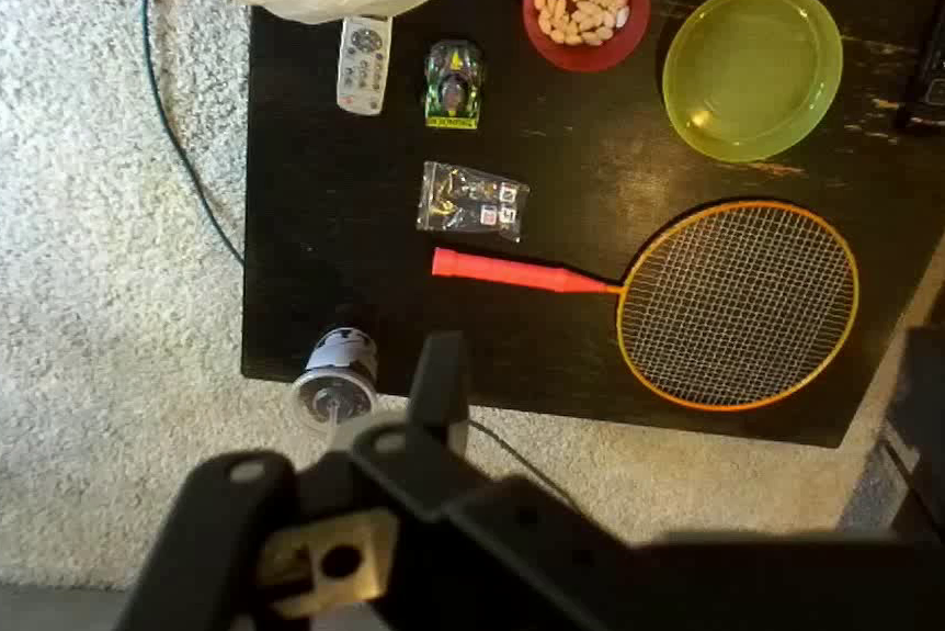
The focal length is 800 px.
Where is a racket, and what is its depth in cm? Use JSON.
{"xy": [735, 294], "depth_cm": 97.2}
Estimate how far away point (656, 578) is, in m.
0.080
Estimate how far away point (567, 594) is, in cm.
8.0
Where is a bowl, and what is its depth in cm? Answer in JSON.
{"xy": [584, 58], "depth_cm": 82.0}
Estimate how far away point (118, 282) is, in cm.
115.8
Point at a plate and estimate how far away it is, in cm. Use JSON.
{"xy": [750, 86], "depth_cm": 84.6}
